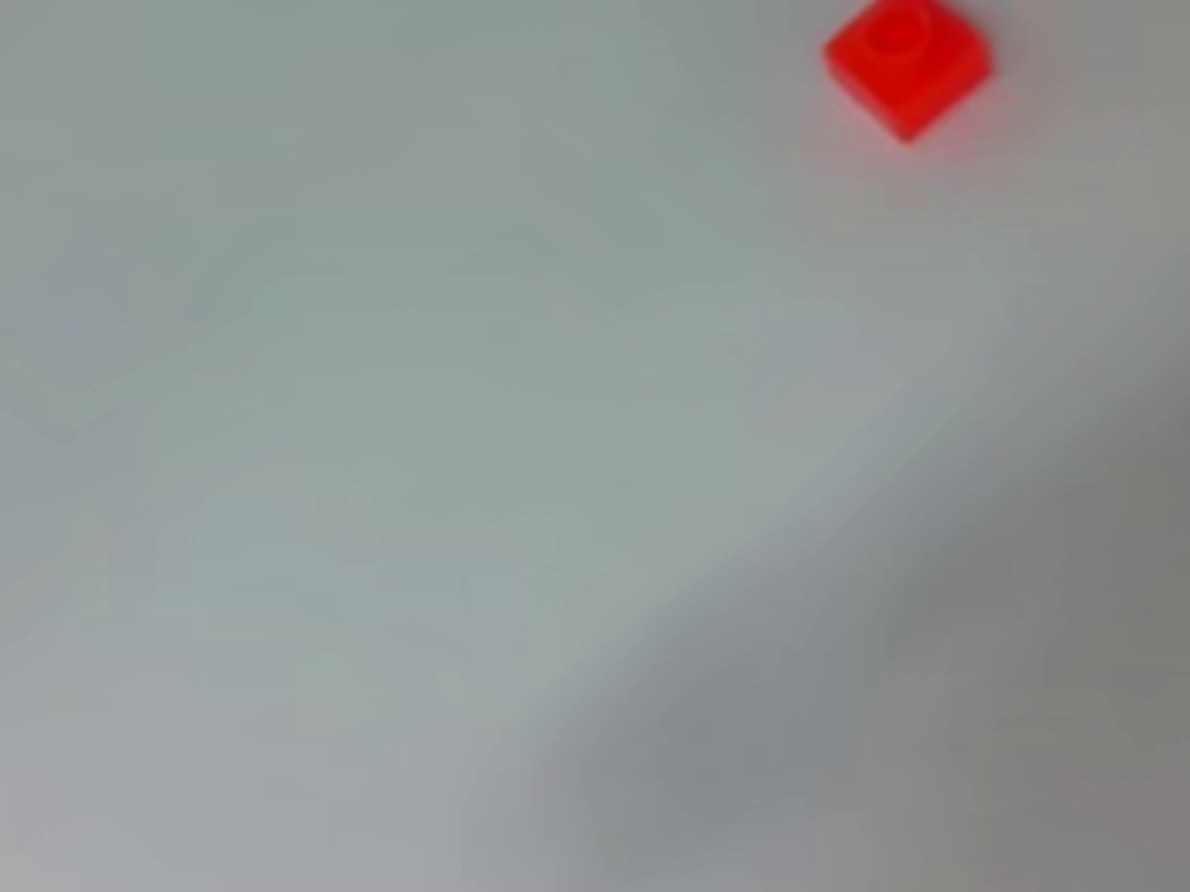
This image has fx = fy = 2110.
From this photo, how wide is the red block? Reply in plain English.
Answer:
About 1.7 centimetres.
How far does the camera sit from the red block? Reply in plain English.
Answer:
It's about 28.8 centimetres away.
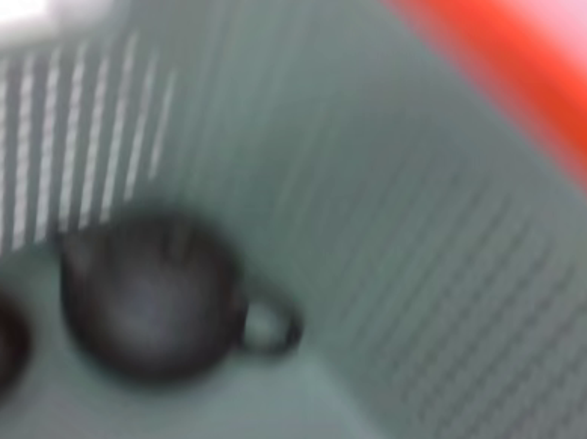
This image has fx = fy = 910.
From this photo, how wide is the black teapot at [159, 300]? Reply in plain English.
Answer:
About 7.5 centimetres.
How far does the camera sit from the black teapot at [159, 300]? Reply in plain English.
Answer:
It's about 36.5 centimetres away.
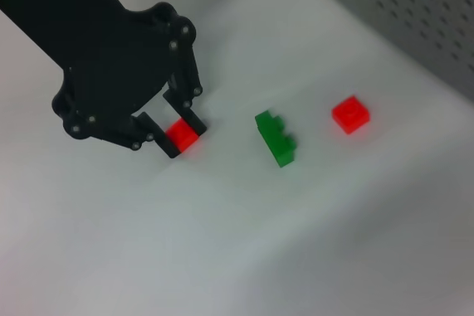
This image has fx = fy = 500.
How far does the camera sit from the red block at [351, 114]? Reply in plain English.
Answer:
It's about 29.4 centimetres away.
